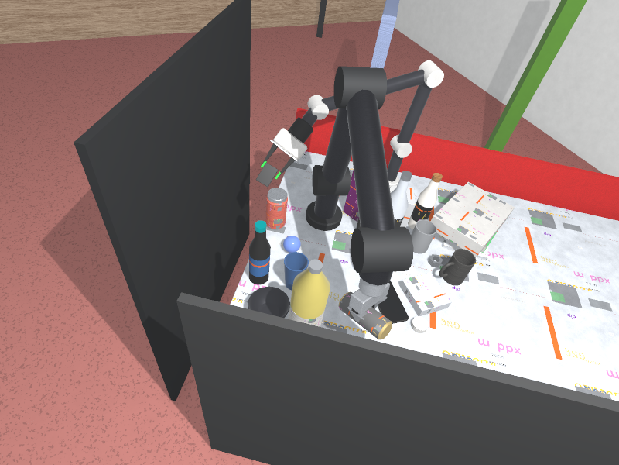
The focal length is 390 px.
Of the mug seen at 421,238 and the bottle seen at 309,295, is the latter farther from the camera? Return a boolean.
False
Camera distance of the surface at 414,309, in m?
1.19
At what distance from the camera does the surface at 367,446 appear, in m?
1.07
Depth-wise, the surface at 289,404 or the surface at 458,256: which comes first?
surface at 289,404
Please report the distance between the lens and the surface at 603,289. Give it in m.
1.34
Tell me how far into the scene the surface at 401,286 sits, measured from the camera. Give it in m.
1.24
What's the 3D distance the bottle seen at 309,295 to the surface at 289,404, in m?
0.30
